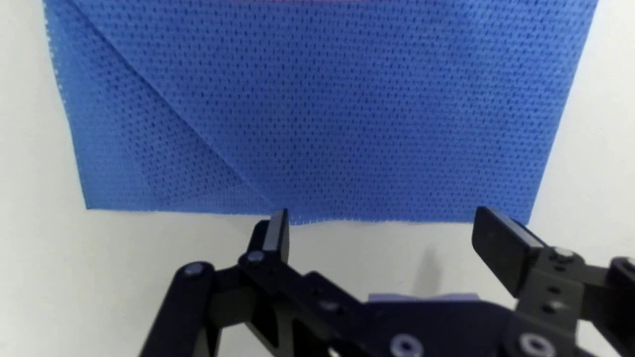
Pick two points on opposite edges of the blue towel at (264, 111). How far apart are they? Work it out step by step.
Actual size ≈ 24.2 cm
Edge pixels: (66, 111), (561, 111)
Apparent size = 561 - 66 = 495 px
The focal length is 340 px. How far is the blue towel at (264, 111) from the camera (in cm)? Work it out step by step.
Distance = focal length × actual size / apparent size = 340 × 24.2 / 495 = 16.6 cm
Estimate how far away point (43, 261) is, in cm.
19.2
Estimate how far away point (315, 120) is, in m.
0.17
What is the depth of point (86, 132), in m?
0.16
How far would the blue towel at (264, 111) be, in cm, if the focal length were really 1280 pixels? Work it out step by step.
Distance = focal length × actual size / apparent size = 1280 × 24.2 / 495 = 62.6 cm
